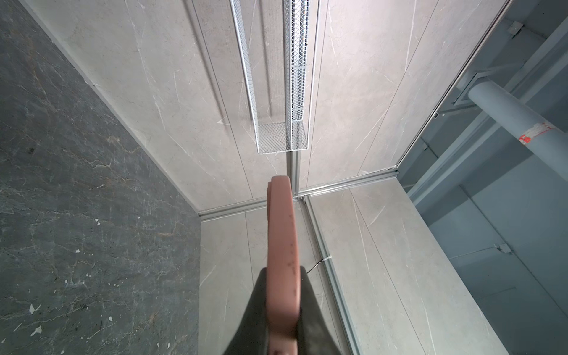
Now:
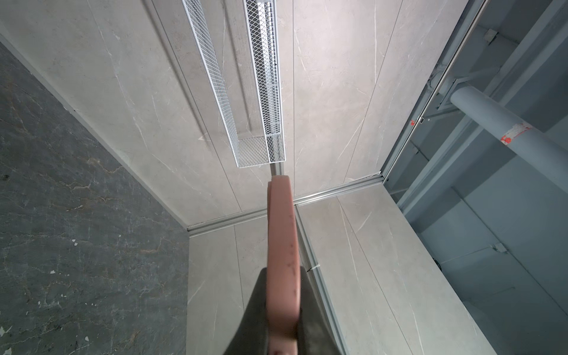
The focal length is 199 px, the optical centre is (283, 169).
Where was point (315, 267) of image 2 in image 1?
[327, 258]
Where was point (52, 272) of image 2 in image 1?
[78, 251]
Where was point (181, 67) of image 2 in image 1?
[206, 43]
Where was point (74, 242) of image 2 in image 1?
[97, 222]
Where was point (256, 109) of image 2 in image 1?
[278, 94]
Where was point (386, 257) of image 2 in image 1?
[398, 252]
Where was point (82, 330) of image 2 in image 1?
[106, 310]
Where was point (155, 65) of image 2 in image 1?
[179, 39]
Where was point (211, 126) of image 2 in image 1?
[231, 109]
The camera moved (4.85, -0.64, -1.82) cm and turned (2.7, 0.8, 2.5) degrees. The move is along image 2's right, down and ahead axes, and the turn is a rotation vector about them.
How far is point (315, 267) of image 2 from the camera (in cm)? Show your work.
Same point in image 1: (327, 258)
Lens distortion: small, but non-square pixels can throw off triangulation
Estimated depth ≈ 76.7 cm
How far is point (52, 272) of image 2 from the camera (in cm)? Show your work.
Same point in image 1: (78, 251)
Lens distortion: small, but non-square pixels can throw off triangulation
Estimated depth ≈ 29.9 cm
